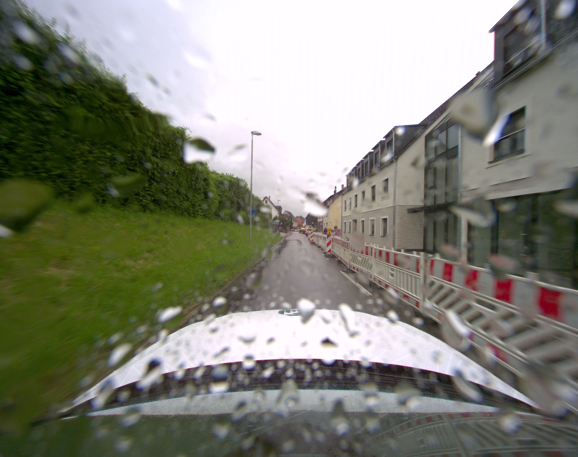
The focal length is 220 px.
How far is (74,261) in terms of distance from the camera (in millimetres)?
3797

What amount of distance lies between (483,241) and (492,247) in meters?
1.19

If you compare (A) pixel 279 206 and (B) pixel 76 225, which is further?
(A) pixel 279 206

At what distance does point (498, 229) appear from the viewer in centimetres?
722

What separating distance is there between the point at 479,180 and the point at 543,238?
3.56 m

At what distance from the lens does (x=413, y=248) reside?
1400 cm

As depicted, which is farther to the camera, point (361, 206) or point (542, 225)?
point (361, 206)

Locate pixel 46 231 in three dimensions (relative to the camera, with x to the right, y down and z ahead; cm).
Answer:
(-447, 7, 393)

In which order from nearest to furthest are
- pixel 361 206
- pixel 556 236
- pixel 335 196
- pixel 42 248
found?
pixel 42 248 < pixel 556 236 < pixel 361 206 < pixel 335 196

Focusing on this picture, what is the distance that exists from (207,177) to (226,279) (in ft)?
30.9

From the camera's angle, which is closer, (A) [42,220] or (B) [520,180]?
(A) [42,220]

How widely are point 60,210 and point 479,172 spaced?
40.7 ft

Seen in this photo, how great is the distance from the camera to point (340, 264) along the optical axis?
382 inches

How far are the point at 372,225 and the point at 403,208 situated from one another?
5077 millimetres

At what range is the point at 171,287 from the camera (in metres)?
4.33

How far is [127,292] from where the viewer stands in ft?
12.1

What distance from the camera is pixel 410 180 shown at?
1399 cm

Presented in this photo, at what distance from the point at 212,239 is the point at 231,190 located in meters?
9.18

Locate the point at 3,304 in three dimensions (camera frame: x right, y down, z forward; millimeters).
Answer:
(-3292, 863, 2459)

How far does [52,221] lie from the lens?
4333 millimetres

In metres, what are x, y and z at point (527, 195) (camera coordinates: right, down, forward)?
(6.77, -0.89, 6.24)

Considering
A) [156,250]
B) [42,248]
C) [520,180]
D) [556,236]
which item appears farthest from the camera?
[556,236]

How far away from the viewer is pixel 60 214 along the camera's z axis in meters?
4.64
